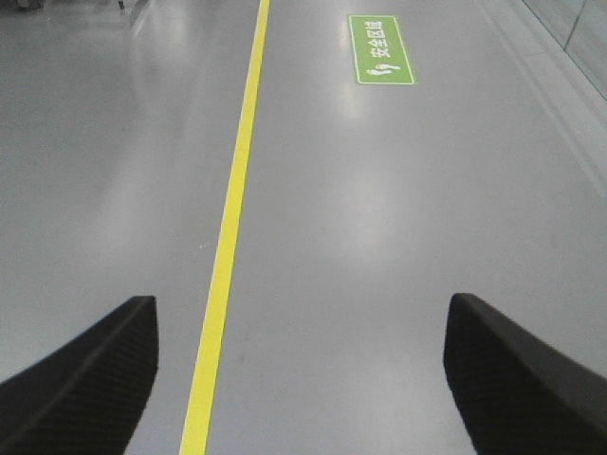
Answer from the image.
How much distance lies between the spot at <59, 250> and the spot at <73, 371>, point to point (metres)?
1.51
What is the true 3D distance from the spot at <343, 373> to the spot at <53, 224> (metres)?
1.02
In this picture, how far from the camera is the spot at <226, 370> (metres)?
1.17
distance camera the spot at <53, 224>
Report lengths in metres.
1.50
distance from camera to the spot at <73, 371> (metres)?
0.09
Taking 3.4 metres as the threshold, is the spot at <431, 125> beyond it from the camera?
no
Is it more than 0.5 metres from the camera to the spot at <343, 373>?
yes
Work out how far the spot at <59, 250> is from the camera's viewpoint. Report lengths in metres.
1.42
